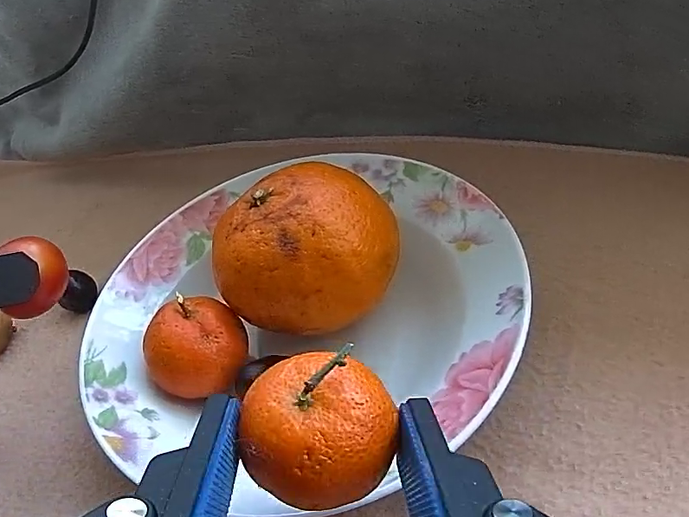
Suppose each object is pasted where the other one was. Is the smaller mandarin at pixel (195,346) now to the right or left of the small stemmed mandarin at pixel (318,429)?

Right.

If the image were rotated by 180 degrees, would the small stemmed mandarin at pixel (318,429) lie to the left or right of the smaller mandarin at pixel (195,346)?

Left.

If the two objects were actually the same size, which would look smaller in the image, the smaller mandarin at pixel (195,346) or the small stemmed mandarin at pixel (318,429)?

The smaller mandarin.

